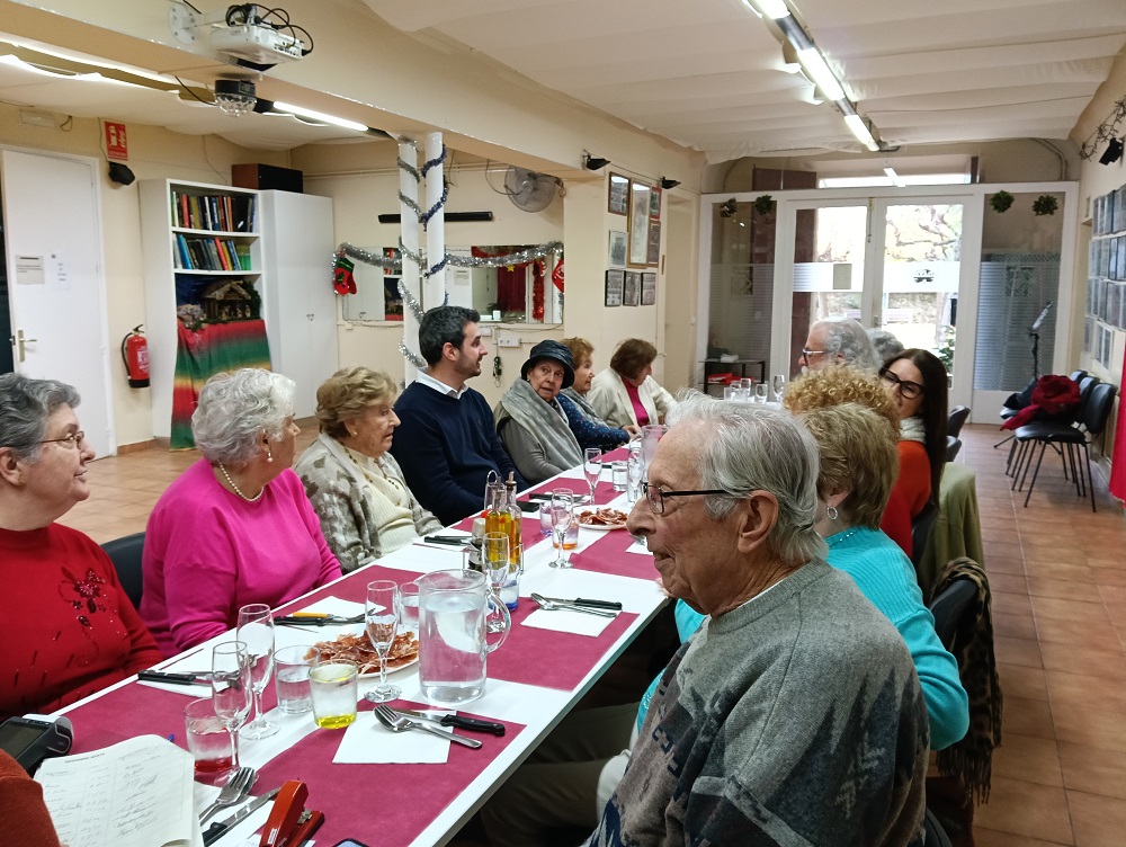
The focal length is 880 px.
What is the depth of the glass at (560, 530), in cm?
218.2
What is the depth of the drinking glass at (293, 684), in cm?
152.9
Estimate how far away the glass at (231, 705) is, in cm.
129.9
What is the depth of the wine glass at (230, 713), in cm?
129.9
